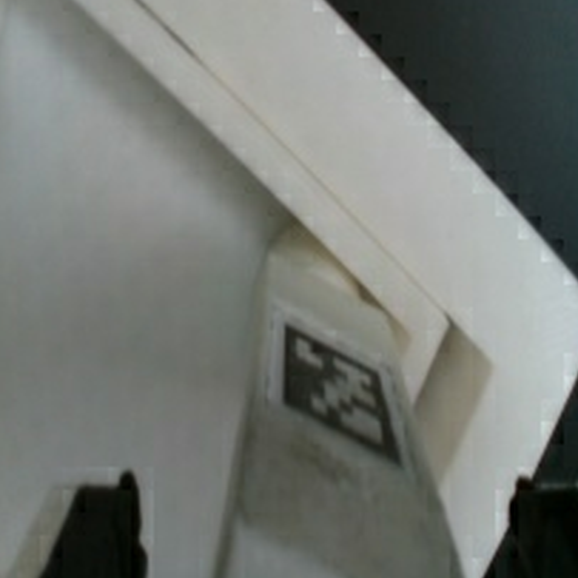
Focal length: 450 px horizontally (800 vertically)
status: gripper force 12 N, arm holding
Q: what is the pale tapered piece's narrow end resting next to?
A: The inner corner of the white frame
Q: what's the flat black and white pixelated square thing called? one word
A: Marker
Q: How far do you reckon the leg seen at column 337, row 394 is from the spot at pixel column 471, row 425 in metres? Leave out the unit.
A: 0.055
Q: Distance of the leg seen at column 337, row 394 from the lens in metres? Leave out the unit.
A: 0.082
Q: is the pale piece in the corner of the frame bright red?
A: No, it's greyish white
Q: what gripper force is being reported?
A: 12 N
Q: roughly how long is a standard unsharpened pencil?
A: About 19 cm
